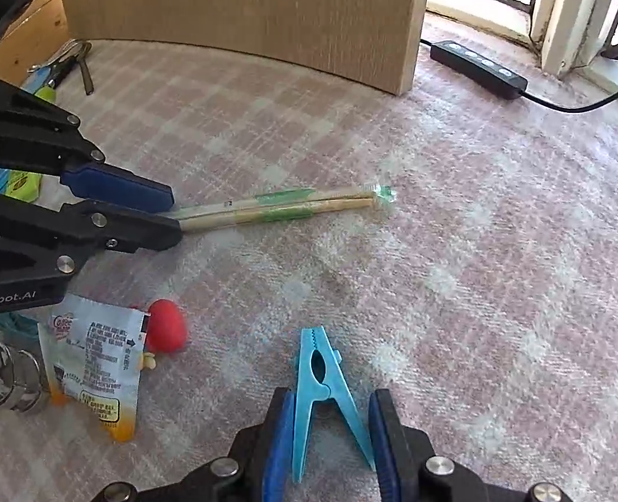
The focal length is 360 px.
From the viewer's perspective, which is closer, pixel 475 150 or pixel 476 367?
pixel 476 367

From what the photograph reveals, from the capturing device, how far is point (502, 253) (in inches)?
5.54

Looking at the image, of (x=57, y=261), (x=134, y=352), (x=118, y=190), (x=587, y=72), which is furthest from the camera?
(x=587, y=72)

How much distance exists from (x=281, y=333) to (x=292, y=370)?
0.015 meters

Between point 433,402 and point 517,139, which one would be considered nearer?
point 433,402

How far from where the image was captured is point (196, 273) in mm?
159

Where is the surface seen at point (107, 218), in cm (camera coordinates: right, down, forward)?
(-8.1, -1.5, 13.1)

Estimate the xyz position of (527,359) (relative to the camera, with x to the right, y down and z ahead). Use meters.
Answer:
(0.085, 0.040, 0.117)

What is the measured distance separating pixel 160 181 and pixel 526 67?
256 mm

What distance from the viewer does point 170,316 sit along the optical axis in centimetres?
13.8

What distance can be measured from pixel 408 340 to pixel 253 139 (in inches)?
5.32

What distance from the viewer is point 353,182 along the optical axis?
0.553 ft

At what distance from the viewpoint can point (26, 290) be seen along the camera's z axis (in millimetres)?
94

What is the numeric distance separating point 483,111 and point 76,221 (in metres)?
0.212

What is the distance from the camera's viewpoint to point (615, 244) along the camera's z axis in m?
0.133

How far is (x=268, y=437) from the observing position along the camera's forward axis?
3.31 inches

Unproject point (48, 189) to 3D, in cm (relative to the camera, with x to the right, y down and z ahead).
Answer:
(-19.5, -5.4, 21.8)

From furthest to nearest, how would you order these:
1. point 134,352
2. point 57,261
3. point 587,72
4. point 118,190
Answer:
point 587,72, point 118,190, point 134,352, point 57,261

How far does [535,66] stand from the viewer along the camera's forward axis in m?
0.205

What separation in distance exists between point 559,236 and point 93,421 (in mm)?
233

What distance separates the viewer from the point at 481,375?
118mm

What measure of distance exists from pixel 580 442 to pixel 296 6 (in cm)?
27.1

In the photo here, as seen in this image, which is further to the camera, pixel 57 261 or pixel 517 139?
pixel 517 139
